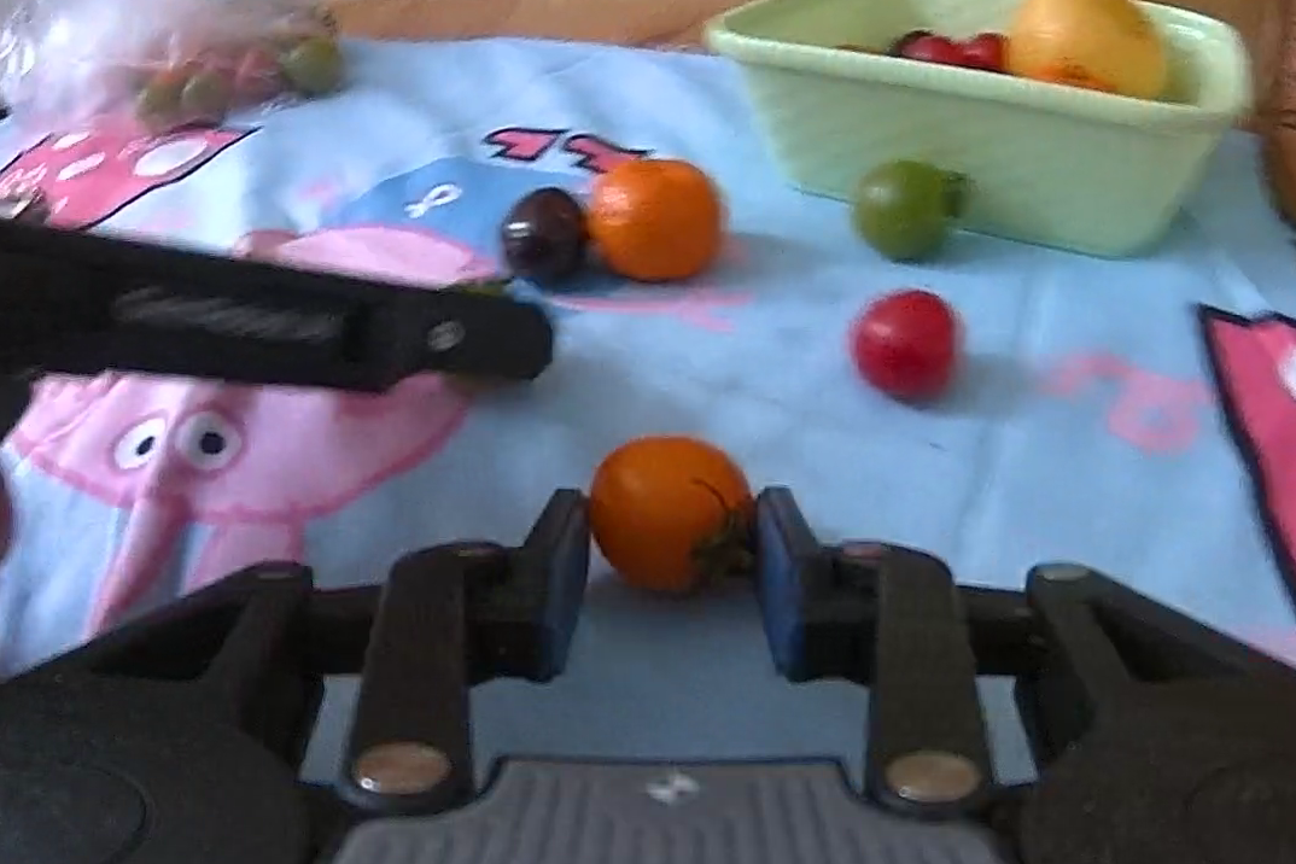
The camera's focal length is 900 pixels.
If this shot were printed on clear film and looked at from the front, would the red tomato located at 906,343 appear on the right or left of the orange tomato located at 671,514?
Right
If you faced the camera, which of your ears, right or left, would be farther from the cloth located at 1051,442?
Right
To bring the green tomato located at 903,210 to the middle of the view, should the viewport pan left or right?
Right
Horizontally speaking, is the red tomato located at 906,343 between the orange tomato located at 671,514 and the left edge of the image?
No
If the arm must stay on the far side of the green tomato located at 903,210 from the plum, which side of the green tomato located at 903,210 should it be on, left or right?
Right
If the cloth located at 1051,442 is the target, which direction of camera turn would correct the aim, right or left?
Right
